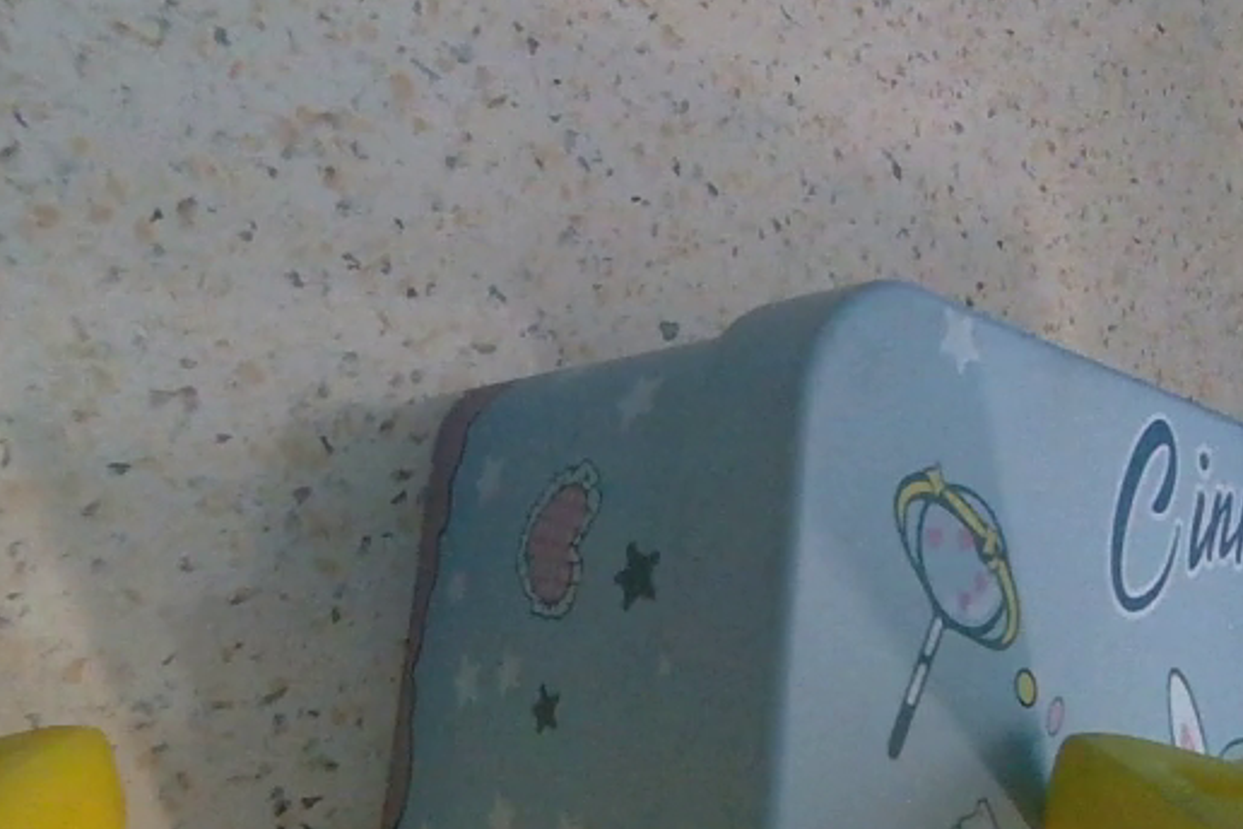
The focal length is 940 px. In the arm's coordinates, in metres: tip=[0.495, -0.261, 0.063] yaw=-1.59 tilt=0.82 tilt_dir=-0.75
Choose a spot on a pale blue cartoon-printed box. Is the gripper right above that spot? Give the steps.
Pale blue cartoon-printed box: pixel (781, 594)
Going straight down, the gripper lands at: (576, 779)
Offset right in the image ≈ 0.002 m
Offset up in the image ≈ 0.019 m
Image right, in the arm's axes = (cos(yaw), sin(yaw)) = (cos(-1.59), sin(-1.59)) = (-0.019, -1.000)
Image up, in the arm's axes = (-sin(yaw), cos(yaw)) = (1.000, -0.019)
Move = offset right × image right + offset up × image up = 0.002 × (-0.019, -1.000) + 0.019 × (1.000, -0.019) = (0.019, -0.002) m
Goal = tip + move = (0.495, -0.261) + (0.019, -0.002) = (0.514, -0.263) m
Length of the move = √(0.019² + (-0.002)²) = 0.019 m
Lined up (within 0.02 m)? 0.019 < 0.02, so yes
